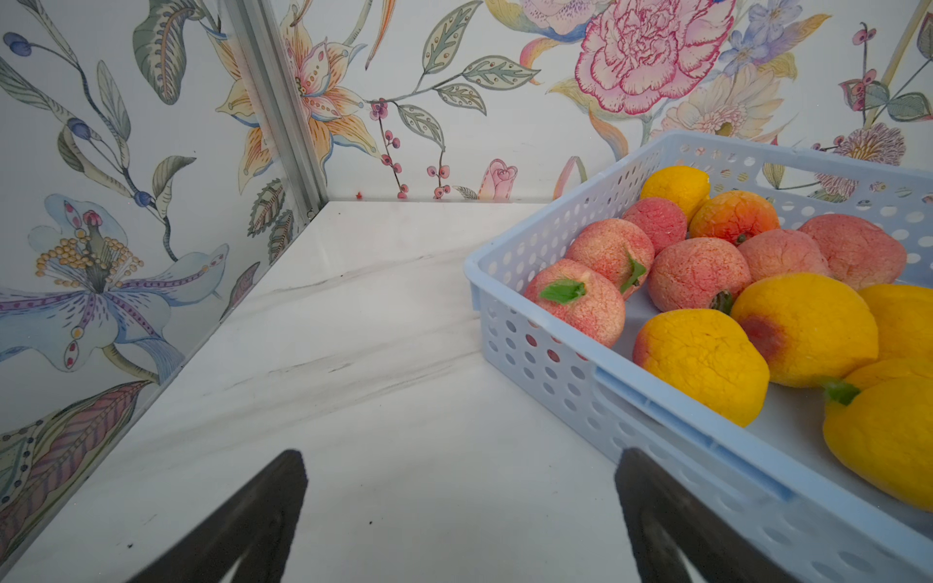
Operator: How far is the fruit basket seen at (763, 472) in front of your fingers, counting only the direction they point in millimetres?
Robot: 9
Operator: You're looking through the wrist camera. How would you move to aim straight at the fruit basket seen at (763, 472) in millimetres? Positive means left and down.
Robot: (-101, +14)
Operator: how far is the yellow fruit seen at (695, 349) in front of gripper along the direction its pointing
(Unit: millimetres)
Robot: 75
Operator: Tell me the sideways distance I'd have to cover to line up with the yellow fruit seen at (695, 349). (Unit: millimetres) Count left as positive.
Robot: -122
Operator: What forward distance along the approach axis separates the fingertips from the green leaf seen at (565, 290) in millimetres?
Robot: 115
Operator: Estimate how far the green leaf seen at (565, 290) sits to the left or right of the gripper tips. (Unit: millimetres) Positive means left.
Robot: -63
